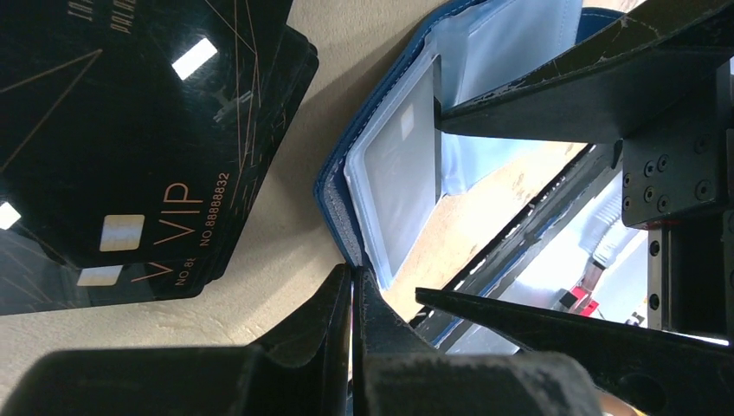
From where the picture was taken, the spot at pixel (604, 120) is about 14 cm away.
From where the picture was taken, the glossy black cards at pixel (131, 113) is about 8 cm away.
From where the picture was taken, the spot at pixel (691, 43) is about 10 cm away.
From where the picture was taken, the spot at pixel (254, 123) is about 10 cm away.
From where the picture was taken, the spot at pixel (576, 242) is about 54 cm away.
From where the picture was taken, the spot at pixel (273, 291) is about 16 cm away.
